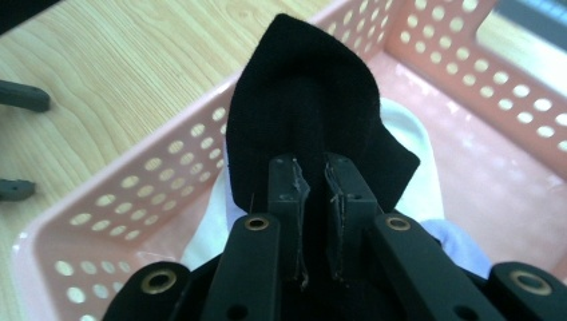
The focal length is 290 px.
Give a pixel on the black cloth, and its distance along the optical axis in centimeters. (304, 100), 11.4 cm
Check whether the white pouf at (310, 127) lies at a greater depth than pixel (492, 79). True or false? This image doesn't seem to have a white pouf in it.
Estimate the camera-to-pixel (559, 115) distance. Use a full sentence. Looking through the camera, pixel (559, 115) is about 18.4 cm away.
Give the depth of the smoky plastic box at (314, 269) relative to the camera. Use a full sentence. The camera can't see the smoky plastic box from here.
